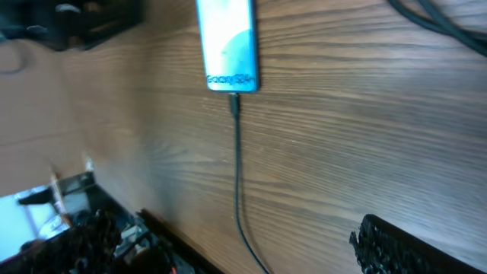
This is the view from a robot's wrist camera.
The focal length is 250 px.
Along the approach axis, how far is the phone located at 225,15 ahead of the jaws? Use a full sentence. In the pointing direction, the distance still to close between the jaws and the phone located at 225,15 is 188 millimeters.
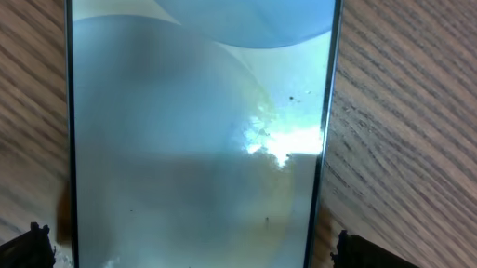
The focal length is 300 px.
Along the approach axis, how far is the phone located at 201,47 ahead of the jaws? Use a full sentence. In the pointing direction, the distance still to close between the jaws and the phone located at 201,47 is 15 millimeters.
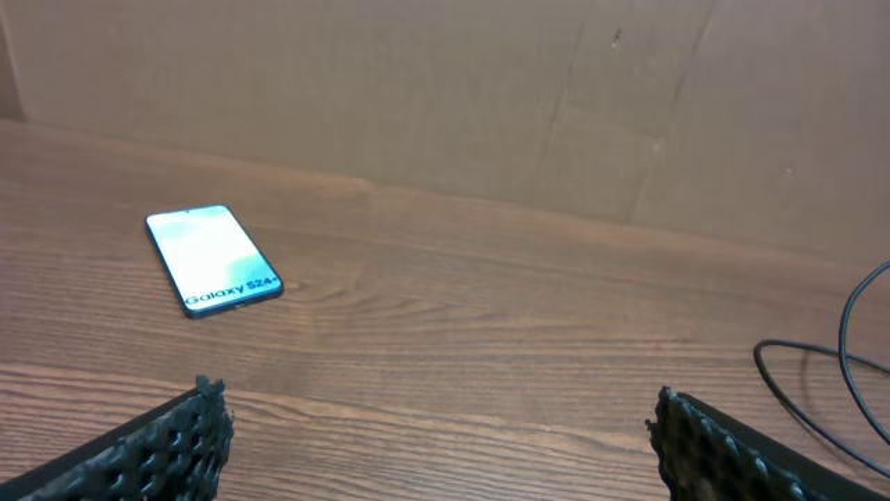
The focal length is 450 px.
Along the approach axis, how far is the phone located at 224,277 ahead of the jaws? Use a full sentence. In the pointing direction, the distance still to close between the jaws and the phone located at 224,277 is 250 millimeters.
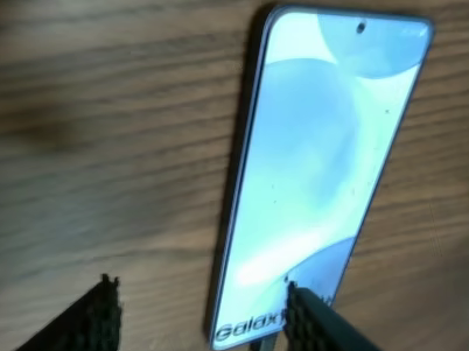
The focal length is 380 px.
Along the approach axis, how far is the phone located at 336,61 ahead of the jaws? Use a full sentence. In the pointing direction, the distance still to close between the jaws and the phone located at 336,61 is 62 millimeters.
